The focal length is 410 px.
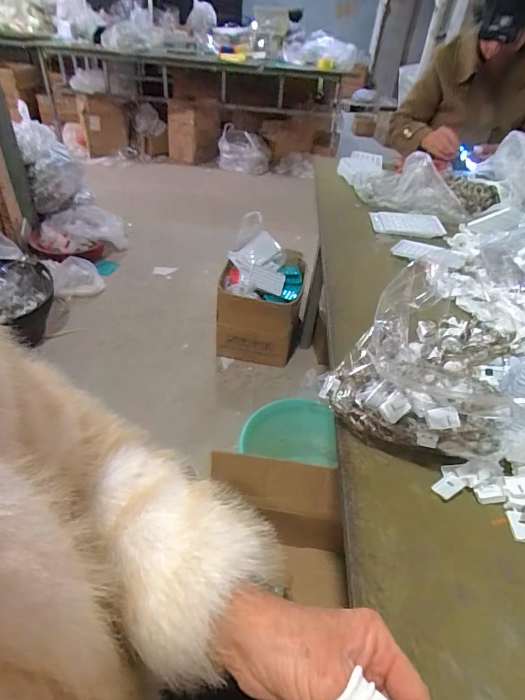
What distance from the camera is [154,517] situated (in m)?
0.286

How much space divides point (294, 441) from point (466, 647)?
41.06 inches

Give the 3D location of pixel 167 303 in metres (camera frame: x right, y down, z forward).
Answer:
(-0.420, -0.204, 1.812)

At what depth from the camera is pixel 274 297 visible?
4.805 feet

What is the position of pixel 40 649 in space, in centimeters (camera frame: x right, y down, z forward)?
(-10.2, 13.7, 18.9)

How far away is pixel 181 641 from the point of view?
0.826ft

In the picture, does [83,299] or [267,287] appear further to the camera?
[83,299]

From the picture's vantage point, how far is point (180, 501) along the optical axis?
30.1 cm

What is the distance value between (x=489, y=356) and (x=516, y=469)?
111 millimetres

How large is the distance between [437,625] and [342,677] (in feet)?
0.393

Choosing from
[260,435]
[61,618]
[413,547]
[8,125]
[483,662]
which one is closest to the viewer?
[61,618]

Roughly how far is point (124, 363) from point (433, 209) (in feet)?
3.964

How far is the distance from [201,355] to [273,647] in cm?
138.2

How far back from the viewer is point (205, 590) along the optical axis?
0.831 feet

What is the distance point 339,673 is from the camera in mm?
226

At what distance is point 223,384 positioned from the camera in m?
1.533

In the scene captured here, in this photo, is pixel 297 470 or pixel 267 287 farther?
pixel 267 287

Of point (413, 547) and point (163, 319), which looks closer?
point (413, 547)

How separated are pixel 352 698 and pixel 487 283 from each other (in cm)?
66.1

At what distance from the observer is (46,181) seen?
2.011 metres

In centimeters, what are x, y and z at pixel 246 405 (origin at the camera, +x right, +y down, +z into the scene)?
(-5.5, 19.1, 140.9)

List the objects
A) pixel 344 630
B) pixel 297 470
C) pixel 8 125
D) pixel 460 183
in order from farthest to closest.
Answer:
pixel 8 125 > pixel 460 183 > pixel 297 470 > pixel 344 630

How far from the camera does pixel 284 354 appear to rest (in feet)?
4.998
